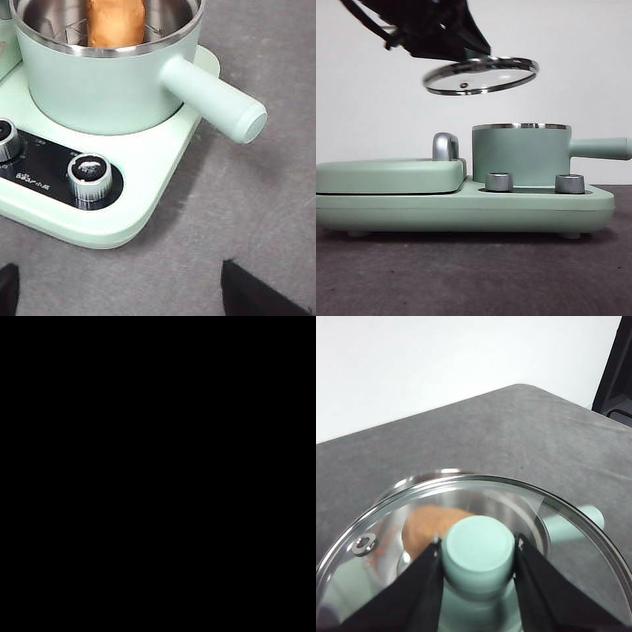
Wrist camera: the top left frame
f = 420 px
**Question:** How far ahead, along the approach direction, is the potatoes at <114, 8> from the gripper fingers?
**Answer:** roughly 10.4 in

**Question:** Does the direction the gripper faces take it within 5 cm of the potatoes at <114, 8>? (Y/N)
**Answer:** N

